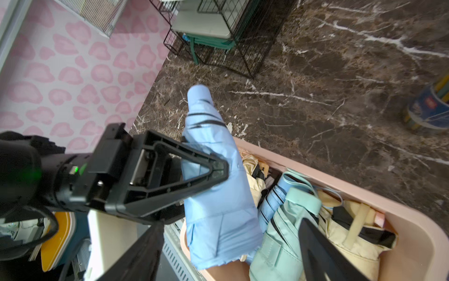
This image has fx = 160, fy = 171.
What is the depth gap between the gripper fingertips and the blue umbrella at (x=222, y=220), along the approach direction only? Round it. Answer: 2 centimetres
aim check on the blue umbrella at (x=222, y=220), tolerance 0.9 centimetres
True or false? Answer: false
